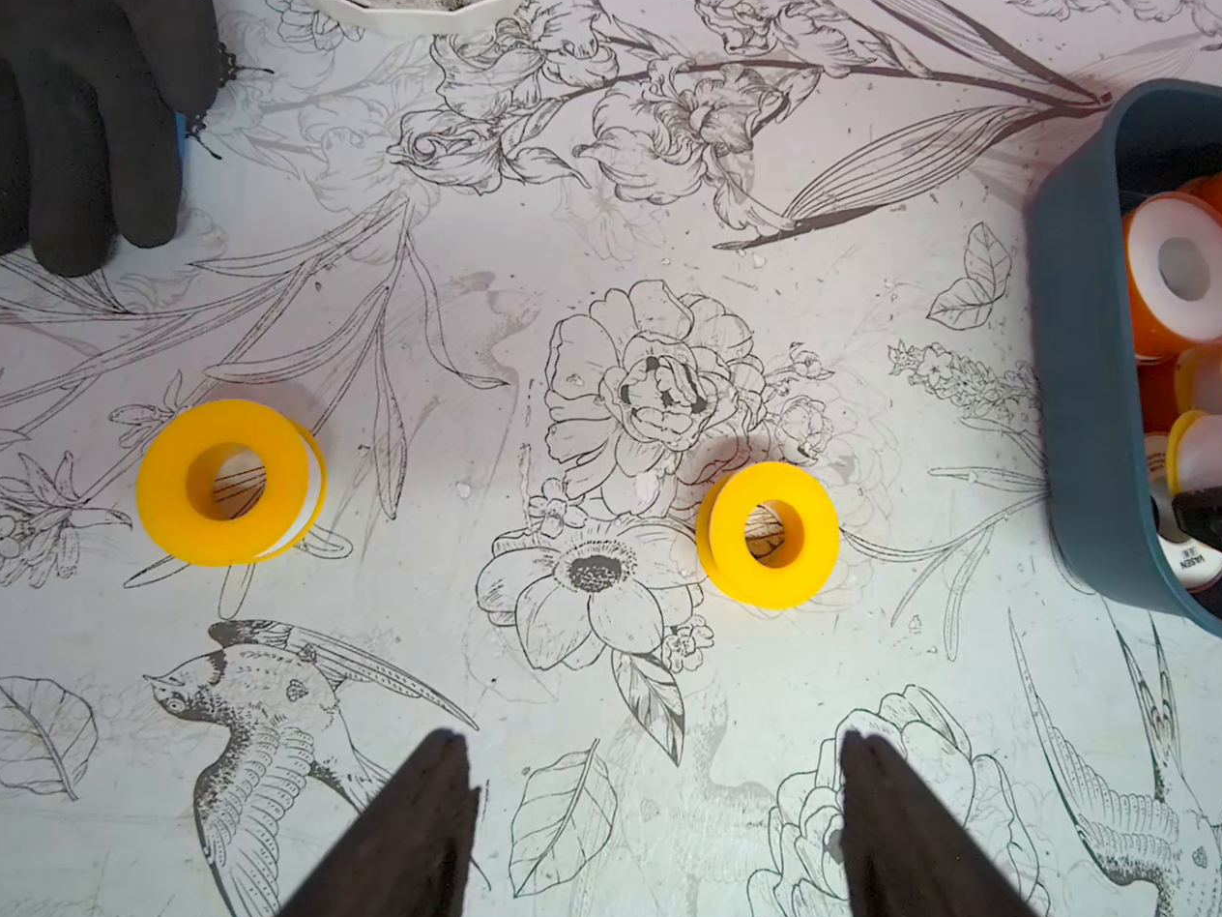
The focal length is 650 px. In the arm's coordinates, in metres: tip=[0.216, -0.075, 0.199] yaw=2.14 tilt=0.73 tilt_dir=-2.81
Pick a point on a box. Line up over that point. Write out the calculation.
Box: at (1084, 355)
Going straight down, the gripper lands at: (571, 637)
Offset right in the image: about 0.233 m
Offset up in the image: about 0.118 m
Image right, in the arm's axes = (cos(yaw), sin(yaw)) = (cos(2.14), sin(2.14)) = (-0.539, 0.842)
Image up, in the arm's axes = (-sin(yaw), cos(yaw)) = (-0.842, -0.539)
Move = offset right * image right + offset up * image up = 0.233 * (-0.539, 0.842) + 0.118 * (-0.842, -0.539) = (-0.225, 0.133) m
Goal = tip + move = (0.216, -0.075) + (-0.225, 0.133) = (-0.009, 0.058) m
Distance to move = sqrt((-0.225)^2 + 0.133^2) = 0.261 m
Lined up already (within 0.02 m)? 0.261 >= 0.02, so no
